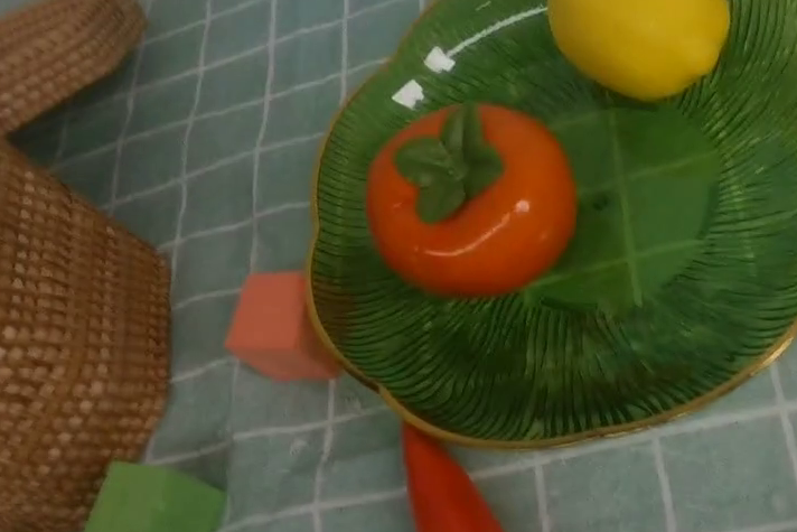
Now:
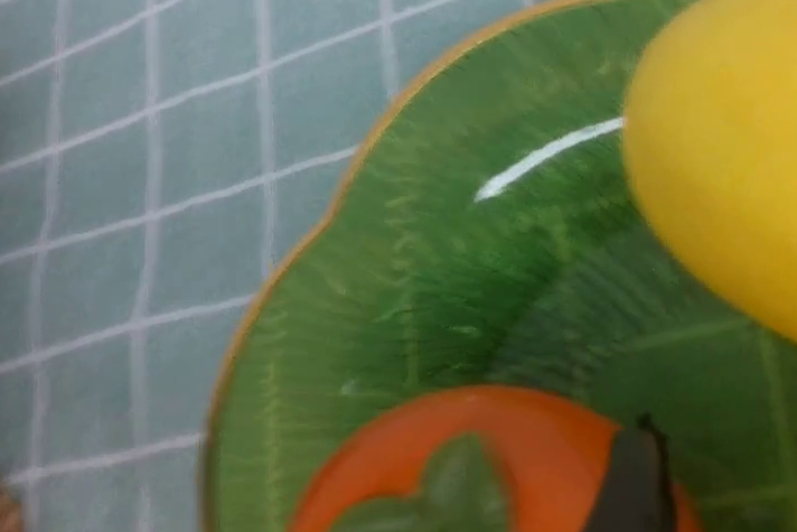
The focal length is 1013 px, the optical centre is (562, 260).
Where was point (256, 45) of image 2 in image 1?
[342, 7]
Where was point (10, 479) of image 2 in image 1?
[161, 246]
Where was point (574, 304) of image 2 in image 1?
[517, 113]
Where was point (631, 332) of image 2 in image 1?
[546, 125]
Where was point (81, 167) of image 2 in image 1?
[219, 77]
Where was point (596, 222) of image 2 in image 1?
[531, 70]
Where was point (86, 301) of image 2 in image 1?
[220, 146]
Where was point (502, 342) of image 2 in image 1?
hidden
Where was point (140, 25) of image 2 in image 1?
out of view
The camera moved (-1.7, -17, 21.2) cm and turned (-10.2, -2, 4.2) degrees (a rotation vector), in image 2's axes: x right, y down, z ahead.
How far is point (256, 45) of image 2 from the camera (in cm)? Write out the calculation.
In image 1: (342, 7)
Lens distortion: small
Corrected for the turn = (342, 7) rotated by (10.2, 2, -4.2) degrees = (341, -176)
Parallax in y = -176 - 45 = -221 px
Pixels from centre = -176 - 260 = -436 px
Depth = (focal length * move down - pixels from centre * move ahead) / parallax = (1013 * (-17) - (-436) * 21.2) / (-221) = (-17221 - (-9243.2)) / (-221) = -7977.8 / (-221) = 36.1 cm
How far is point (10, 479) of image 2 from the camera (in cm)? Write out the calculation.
In image 1: (161, 246)
Lens distortion: small
Corrected for the turn = (161, 246) rotated by (10.2, 2, -4.2) degrees = (189, 93)
Parallax in y = 93 - 479 = -386 px
Pixels from centre = 93 - 260 = -167 px
Depth = (focal length * move down - pixels from centre * move ahead) / parallax = (1013 * (-17) - (-167) * 21.2) / (-386) = (-17221 - (-3540.4)) / (-386) = -13680.6 / (-386) = 35.4 cm
